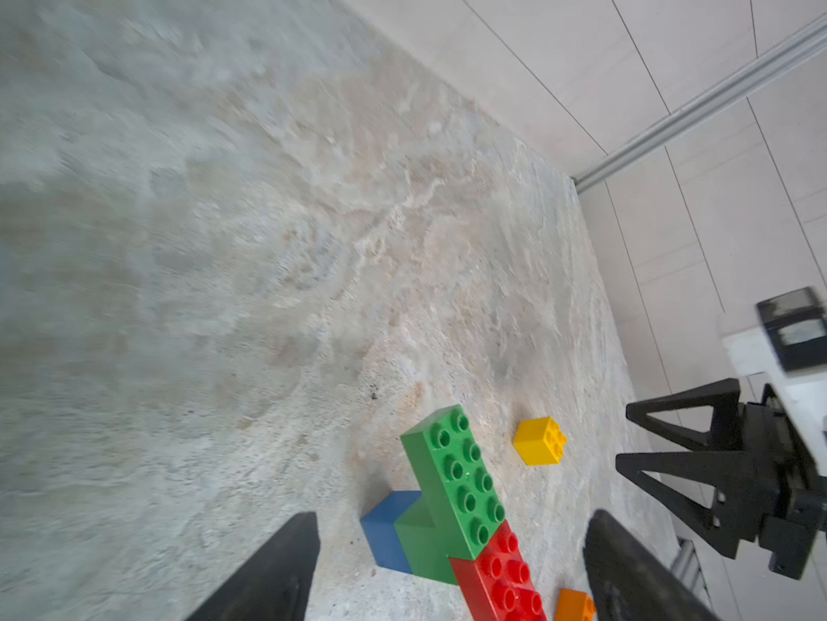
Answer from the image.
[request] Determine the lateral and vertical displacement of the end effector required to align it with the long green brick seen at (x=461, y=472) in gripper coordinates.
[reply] right by 0.5 centimeters, down by 4.6 centimeters
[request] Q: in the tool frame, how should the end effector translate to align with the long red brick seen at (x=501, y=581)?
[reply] right by 2.4 centimeters, down by 9.1 centimeters
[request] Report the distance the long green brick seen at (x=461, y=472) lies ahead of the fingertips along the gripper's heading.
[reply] approx. 5.7 centimeters
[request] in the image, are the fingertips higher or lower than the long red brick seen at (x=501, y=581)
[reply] higher
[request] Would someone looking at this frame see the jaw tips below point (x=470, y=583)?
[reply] no
